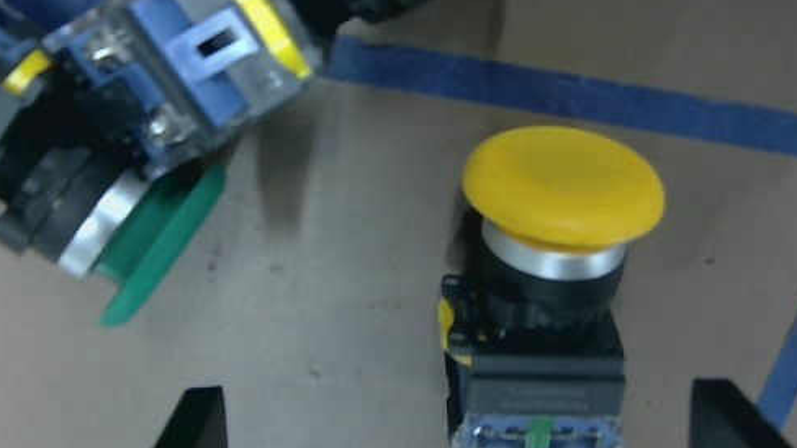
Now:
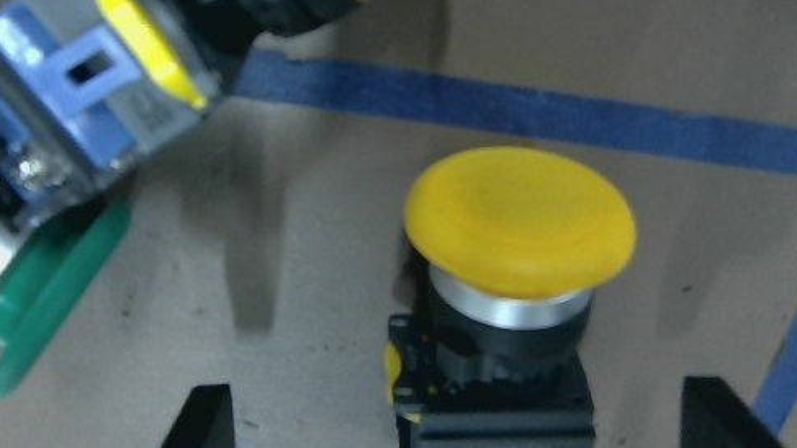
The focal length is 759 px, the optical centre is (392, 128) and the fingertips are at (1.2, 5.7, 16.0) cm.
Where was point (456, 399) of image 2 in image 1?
[504, 343]
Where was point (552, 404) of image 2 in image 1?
[588, 351]
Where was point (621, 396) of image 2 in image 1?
[649, 356]
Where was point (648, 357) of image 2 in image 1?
[674, 322]
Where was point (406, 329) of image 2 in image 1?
[458, 287]
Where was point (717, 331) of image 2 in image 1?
[737, 301]
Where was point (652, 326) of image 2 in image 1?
[678, 293]
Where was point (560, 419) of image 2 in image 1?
[595, 365]
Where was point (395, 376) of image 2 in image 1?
[448, 326]
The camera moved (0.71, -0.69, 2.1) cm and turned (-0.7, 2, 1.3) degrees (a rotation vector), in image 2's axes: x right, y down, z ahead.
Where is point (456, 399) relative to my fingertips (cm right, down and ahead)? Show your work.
In image 1: (504, 343)
Lens distortion: small
Without the rotation = (504, 343) rotated by (0.7, -2, -1.3) degrees = (481, 330)
Shift in y = 330 - 399 = -69 px
Pixels from centre = 330 - 128 = 202 px
Depth = (focal length * move down - pixels from centre * move ahead) / shift = (759 * (-0.69) - 202 * 2.1) / (-69) = (-523.71 - 424.2) / (-69) = -947.91 / (-69) = 13.7 cm
Right of the camera = (x - centre x) * depth / focal length = (456 - 392) * 13.7 / 759 = 1.2 cm
Down from the camera = (y - centre y) * depth / focal length = (399 - 128) * 13.7 / 759 = 4.9 cm
From the fingertips = (right, down, depth) - fingertips = (1.2, 4.9, 13.7) - (1.2, 5.7, 16.0) = (0.0, -0.8, -2.3) cm
Between the fingers? maybe
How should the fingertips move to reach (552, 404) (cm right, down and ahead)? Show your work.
In image 1: (588, 351)
Lens distortion: small
Without the rotation = (588, 351) rotated by (0.7, -2, -1.3) degrees = (564, 335)
Shift in y = 335 - 404 = -69 px
Pixels from centre = 335 - 128 = 207 px
Depth = (focal length * move down - pixels from centre * move ahead) / shift = (759 * (-0.69) - 207 * 2.1) / (-69) = (-523.71 - 434.7) / (-69) = -958.41 / (-69) = 13.9 cm
Right of the camera = (x - centre x) * depth / focal length = (552 - 392) * 13.9 / 759 = 2.9 cm
Down from the camera = (y - centre y) * depth / focal length = (404 - 128) * 13.9 / 759 = 5.1 cm
From the fingertips = (right, down, depth) - fingertips = (2.9, 5.1, 13.9) - (1.2, 5.7, 16.0) = (1.7, -0.6, -2.1) cm
Between the fingers? yes
